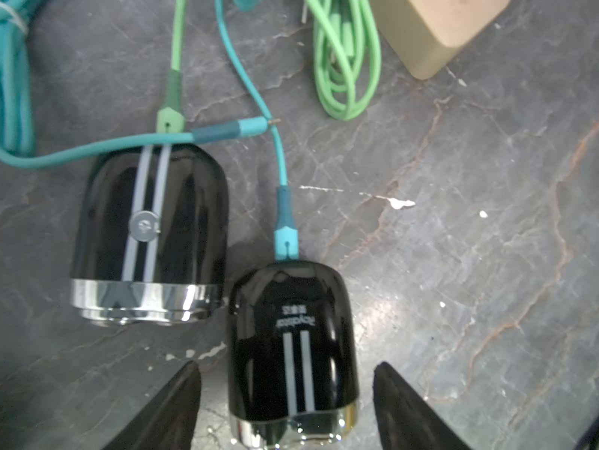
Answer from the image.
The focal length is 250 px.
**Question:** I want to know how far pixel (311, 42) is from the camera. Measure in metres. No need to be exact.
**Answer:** 0.14 metres

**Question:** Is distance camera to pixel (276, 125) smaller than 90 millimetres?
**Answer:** No

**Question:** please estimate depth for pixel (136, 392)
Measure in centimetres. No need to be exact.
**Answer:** 11 centimetres

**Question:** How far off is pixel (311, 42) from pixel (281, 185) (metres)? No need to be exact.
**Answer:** 0.09 metres

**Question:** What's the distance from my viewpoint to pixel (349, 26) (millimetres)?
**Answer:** 116 millimetres

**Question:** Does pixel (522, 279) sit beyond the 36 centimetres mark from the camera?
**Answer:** No

